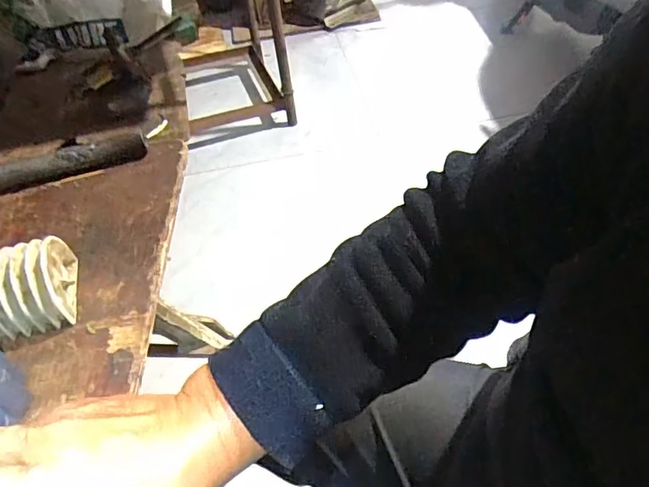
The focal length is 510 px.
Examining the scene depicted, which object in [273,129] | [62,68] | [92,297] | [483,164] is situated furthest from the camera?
[62,68]

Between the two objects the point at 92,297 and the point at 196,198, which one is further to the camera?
the point at 196,198

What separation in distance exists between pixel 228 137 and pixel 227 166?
0.204 metres

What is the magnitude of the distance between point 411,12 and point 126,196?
1830mm

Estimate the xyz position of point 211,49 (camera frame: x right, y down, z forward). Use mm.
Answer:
(-461, -788, 2102)

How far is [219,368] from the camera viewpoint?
1.031 feet

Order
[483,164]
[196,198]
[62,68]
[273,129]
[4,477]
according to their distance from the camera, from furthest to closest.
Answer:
[62,68], [273,129], [196,198], [483,164], [4,477]

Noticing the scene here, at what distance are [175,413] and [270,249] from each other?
3.952ft

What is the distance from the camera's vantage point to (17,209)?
586mm

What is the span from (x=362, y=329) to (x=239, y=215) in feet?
3.887

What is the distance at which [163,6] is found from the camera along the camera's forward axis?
1.969 meters

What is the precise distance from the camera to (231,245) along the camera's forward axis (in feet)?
4.662

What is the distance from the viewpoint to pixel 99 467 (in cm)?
26.7

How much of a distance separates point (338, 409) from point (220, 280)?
1.096m

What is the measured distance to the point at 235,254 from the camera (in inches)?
55.96

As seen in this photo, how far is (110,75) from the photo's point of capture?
1539 millimetres

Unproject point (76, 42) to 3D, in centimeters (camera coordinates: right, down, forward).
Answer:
(-98.2, -79.5, 205.8)

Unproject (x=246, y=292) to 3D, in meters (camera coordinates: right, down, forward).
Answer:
(-0.216, 0.136, 1.427)

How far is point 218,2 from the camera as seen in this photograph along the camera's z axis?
99.82 inches

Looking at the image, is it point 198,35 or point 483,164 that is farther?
point 198,35

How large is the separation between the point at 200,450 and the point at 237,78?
1.881 metres

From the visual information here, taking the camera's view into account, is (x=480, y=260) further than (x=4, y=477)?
Yes

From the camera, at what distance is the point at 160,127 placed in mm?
1576
